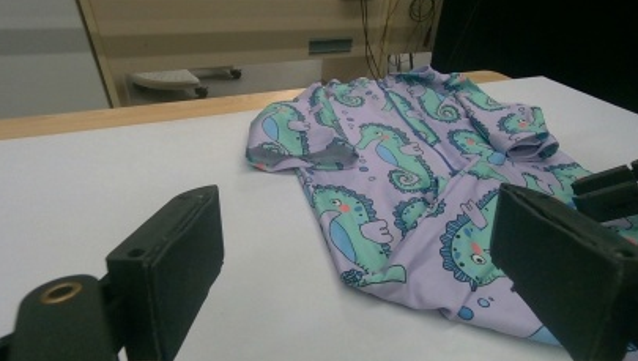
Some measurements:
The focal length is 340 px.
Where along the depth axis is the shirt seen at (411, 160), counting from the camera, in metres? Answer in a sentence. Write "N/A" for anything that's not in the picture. The depth is 0.328 m.
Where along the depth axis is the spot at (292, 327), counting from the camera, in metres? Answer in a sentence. The depth is 0.184 m.
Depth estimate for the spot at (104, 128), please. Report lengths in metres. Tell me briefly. Depth: 0.342 m.
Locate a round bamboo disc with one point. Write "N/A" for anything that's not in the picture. N/A
